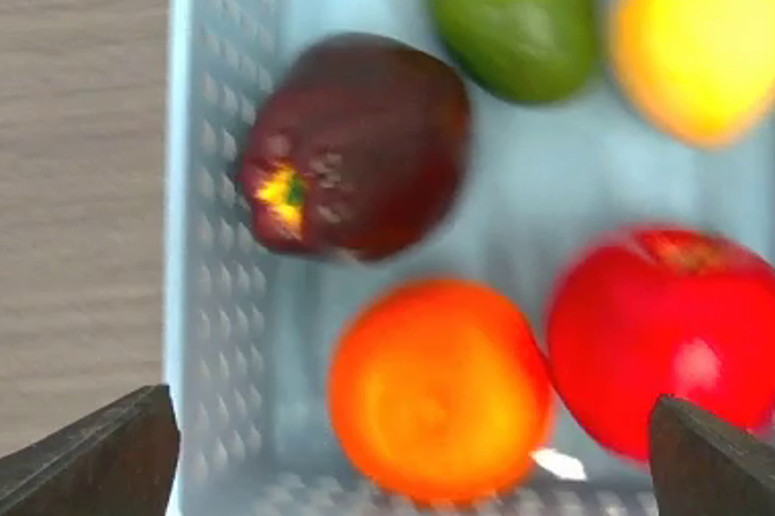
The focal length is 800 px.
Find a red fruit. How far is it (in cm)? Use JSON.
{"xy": [669, 311], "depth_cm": 23.3}
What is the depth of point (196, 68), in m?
0.242
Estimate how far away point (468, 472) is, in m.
0.250
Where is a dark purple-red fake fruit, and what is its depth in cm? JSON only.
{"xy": [355, 149], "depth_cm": 23.1}
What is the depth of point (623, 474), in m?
0.303
